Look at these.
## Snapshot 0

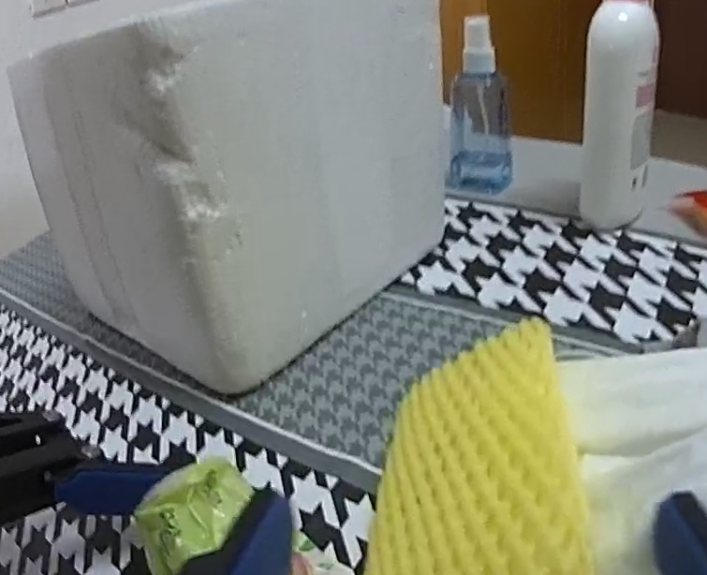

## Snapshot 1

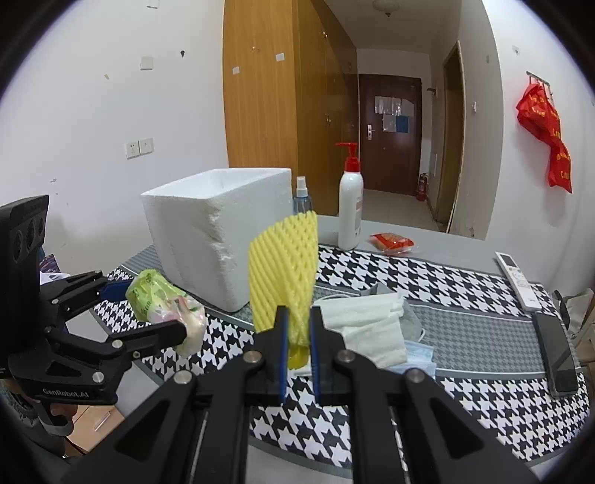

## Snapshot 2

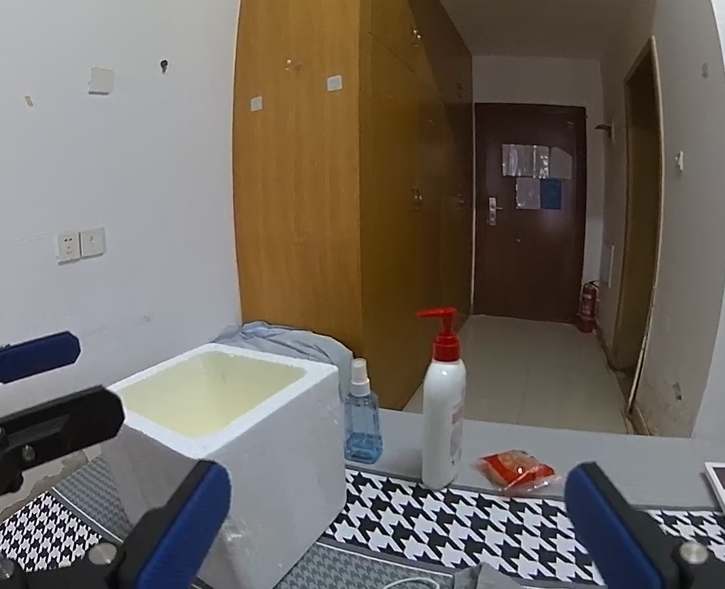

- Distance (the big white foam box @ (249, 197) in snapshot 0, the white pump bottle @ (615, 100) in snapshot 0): 0.215 m
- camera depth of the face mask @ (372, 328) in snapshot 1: 0.190 m
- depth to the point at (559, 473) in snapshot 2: 0.423 m
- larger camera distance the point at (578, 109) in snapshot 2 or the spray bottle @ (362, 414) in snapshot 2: The point at (578, 109) in snapshot 2
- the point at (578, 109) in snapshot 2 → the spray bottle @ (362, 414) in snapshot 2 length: 3.797 m
